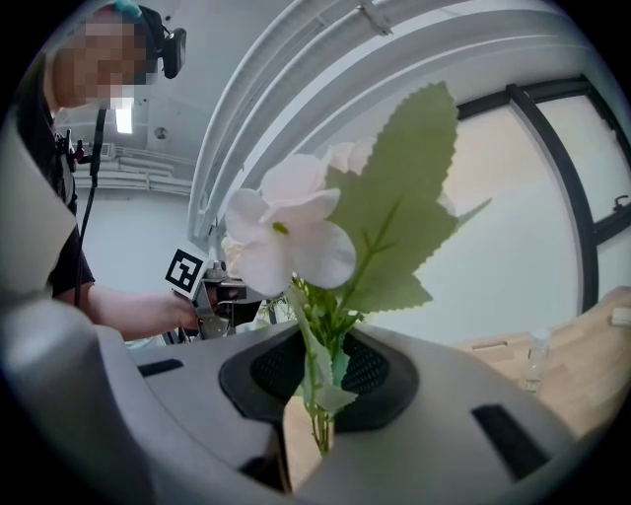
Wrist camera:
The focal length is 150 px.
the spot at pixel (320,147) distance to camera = 75.1 cm
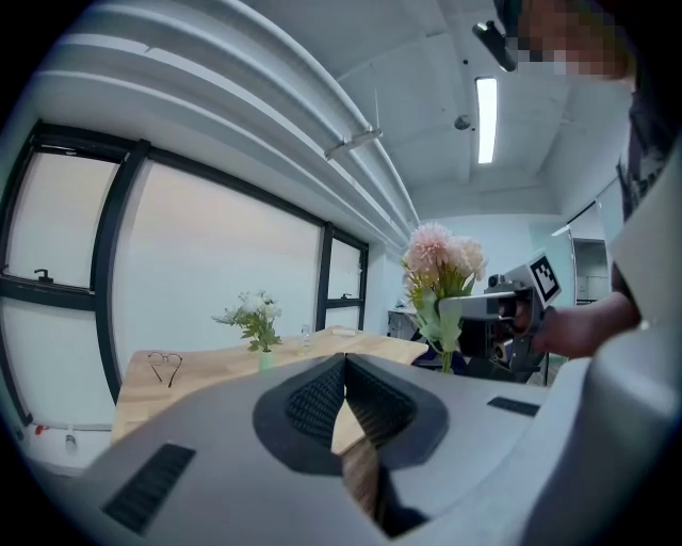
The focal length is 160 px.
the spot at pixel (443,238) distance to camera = 16.7 cm
